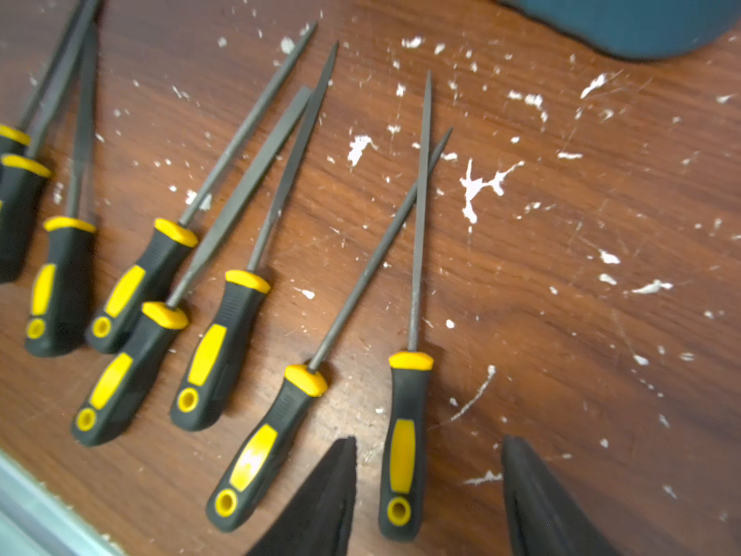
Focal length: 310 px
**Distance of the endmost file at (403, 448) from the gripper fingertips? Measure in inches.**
0.8 inches, roughly.

